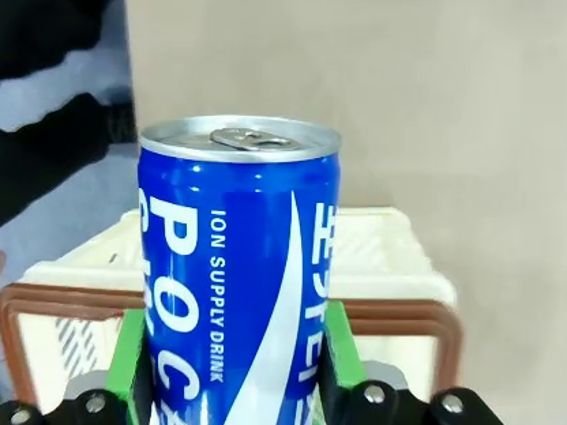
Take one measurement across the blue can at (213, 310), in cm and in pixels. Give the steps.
Real span: about 4.5 cm
Opposite edges: (146, 308), (323, 314)
Span in pixels = sqrt((323 - 146)^2 + (314 - 308)^2) = 177 px
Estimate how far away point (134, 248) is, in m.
0.351
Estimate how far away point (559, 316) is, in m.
0.391
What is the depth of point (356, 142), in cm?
39.9
